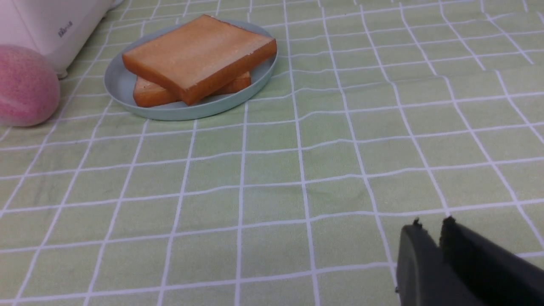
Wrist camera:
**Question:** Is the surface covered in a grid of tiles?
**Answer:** Yes, it is.

**Question:** Order the spot at pixel 365,175 and the spot at pixel 440,279 by distance to the camera: which is closest?
**Answer:** the spot at pixel 440,279

**Question:** From where this photo was taken, how far away is the bread located at 199,55?
**Answer:** ~38.6 centimeters

**Question:** nearer the camera? the spot at pixel 273,87 or the spot at pixel 25,262
**Answer:** the spot at pixel 25,262

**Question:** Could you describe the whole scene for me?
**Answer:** A greyish round plate holding slices of toast-like bread sits on a pale green tiled surface with light grout lines. At the left edge there is a rounded pinkish object next to part of a white object. The dark tip of what looks like a gripper pokes in at the lower right.

**Question:** How far does the spot at pixel 297,67 lie from the point of view of this shot?
**Answer:** ~41.6 centimeters

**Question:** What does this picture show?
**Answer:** It shows a plate of browned bread slices on a light green tiled surface, with a pinkish rounded object off to the left and a dark gripper tip in the corner.

